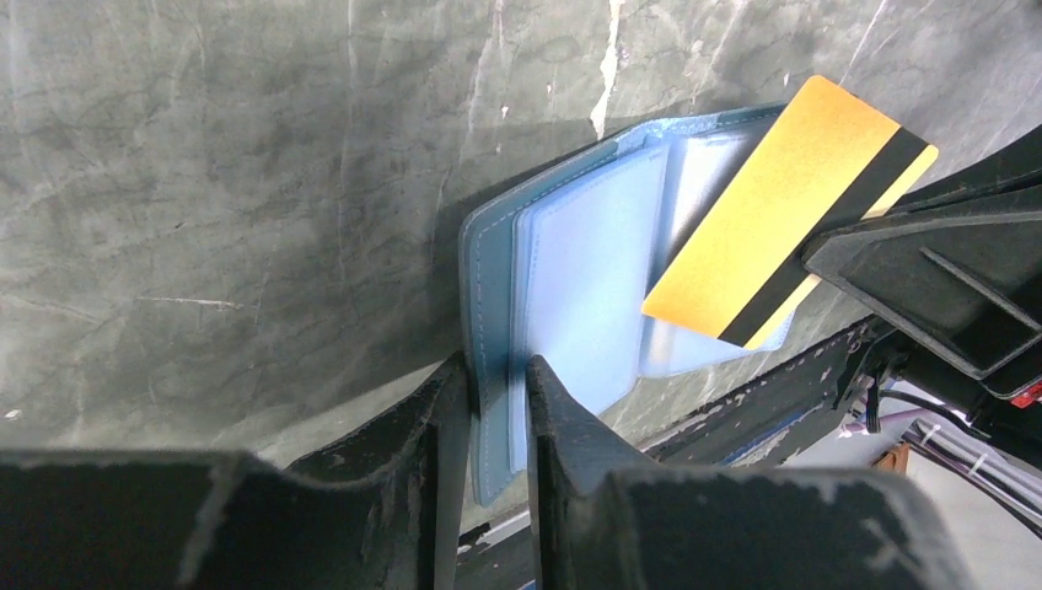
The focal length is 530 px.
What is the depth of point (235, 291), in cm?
11.2
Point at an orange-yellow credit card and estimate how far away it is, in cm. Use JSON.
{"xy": [774, 210], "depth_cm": 16.3}
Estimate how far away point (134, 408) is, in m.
0.112
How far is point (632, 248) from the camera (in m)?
0.162
